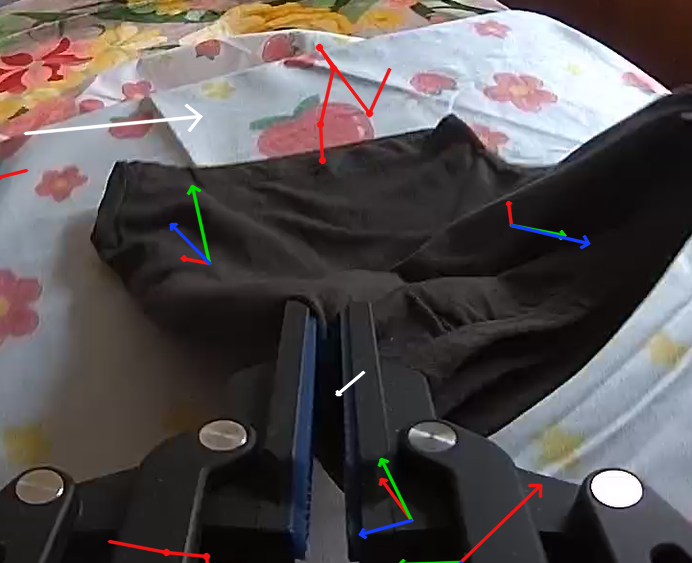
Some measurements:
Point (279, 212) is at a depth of 31.1 cm.
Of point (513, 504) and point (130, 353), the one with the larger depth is point (130, 353).
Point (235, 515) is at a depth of 7.1 cm.
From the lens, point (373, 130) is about 38.9 cm away.
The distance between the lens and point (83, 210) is 33.8 cm.
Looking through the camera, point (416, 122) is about 39.4 cm away.
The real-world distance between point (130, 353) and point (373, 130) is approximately 21.7 cm.
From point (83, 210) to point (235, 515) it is 31.3 cm.
